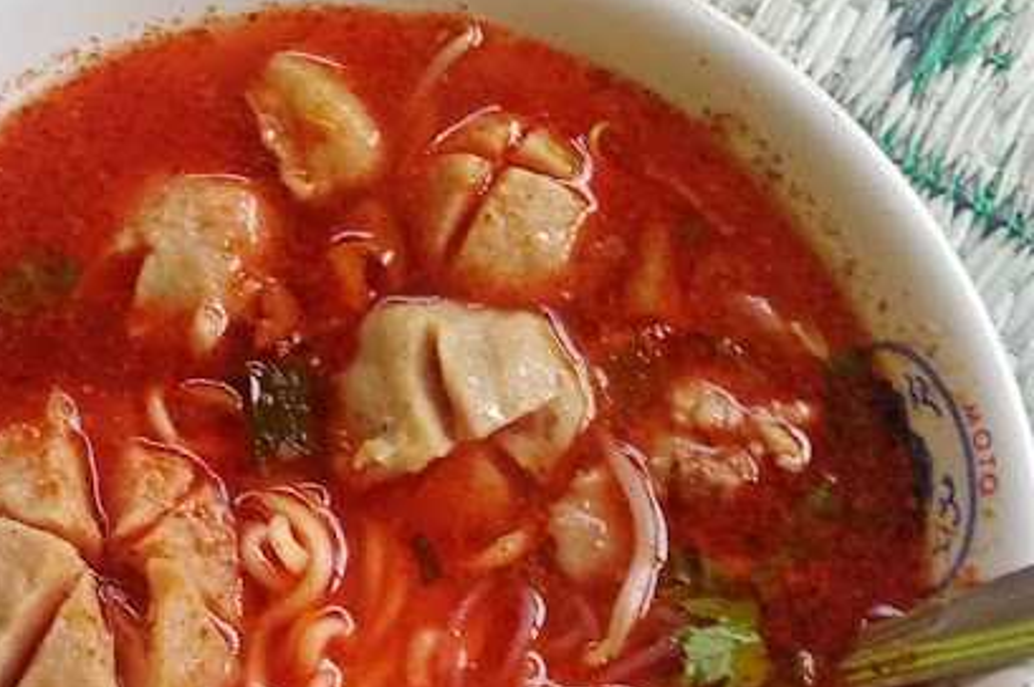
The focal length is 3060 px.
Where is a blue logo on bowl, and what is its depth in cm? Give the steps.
Position in the image: (936, 453)
Opposite edges: (908, 347), (964, 561)
Size in the image = sqrt((964 - 908)^2 + (561 - 347)^2) = 221 px
Real size ≈ 3.2 cm
Distance = focal length * real size / size in the image = 3060 * 3.2 / 221 = 44.3 cm
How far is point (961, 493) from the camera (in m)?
0.431
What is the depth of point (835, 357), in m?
0.452
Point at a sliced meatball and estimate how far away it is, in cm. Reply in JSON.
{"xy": [77, 625], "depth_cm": 43.0}
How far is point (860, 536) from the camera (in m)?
0.441
